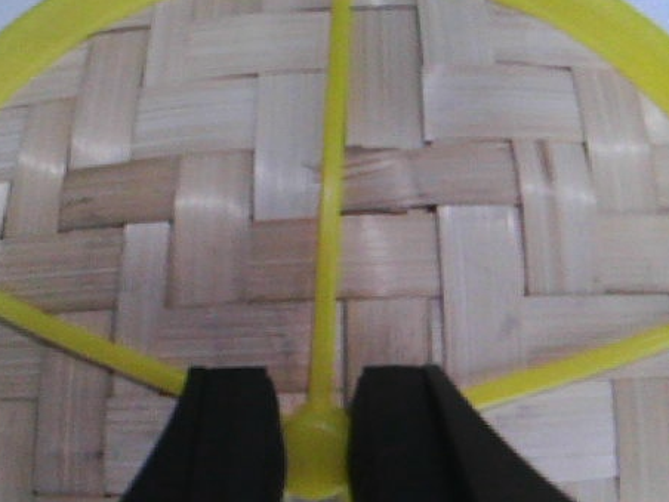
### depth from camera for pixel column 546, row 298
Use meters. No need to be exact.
Roughly 0.14 meters.

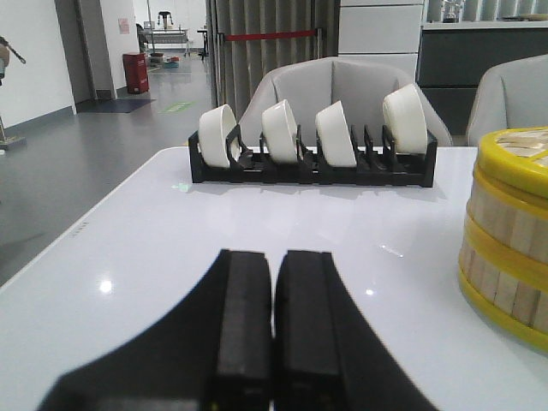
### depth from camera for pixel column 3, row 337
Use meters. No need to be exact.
Roughly 0.38 meters.

